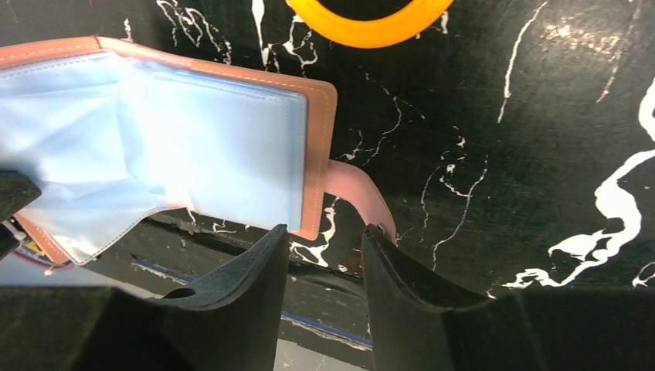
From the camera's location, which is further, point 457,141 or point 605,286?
point 605,286

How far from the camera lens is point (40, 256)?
40.6cm

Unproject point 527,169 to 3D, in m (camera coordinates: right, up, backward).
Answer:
(0.079, 0.008, -0.132)

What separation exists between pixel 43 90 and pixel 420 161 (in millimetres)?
148

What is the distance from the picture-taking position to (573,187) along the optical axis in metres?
0.13

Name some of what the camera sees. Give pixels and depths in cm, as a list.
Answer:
- bluish sleeves (224, 146): 15.2 cm

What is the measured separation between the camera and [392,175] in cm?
15.5

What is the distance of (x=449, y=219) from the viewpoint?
0.16 meters

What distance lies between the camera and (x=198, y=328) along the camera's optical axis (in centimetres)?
4.7

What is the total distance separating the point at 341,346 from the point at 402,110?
24.0 cm

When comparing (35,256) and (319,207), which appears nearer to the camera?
(319,207)

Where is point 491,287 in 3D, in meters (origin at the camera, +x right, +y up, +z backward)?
(0.092, -0.055, -0.186)

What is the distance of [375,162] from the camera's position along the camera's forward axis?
153mm

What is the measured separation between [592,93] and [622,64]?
1.0cm

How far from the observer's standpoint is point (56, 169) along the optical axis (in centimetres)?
14.0

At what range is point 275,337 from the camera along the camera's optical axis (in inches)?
4.38

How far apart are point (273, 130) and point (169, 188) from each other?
7.4 cm

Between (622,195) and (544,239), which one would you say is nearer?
(622,195)
